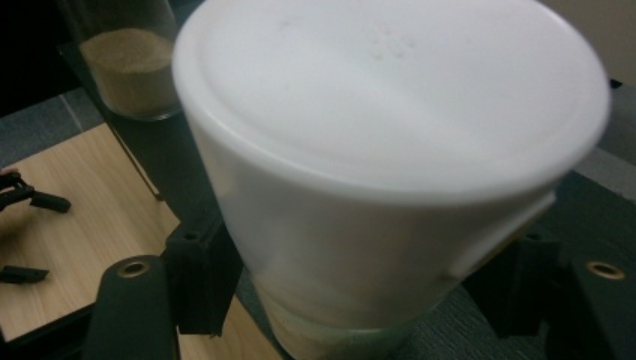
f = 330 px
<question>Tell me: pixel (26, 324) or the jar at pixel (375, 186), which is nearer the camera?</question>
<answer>the jar at pixel (375, 186)</answer>
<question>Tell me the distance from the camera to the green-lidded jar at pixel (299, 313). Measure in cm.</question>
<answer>I can't tell, because I don't see any green-lidded jar.</answer>
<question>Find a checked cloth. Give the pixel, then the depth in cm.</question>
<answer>I'd need a view that shows the checked cloth, and this one doesn't.</answer>
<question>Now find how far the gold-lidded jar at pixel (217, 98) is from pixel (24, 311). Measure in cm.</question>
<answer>This image doesn't seem to have a gold-lidded jar in it.</answer>
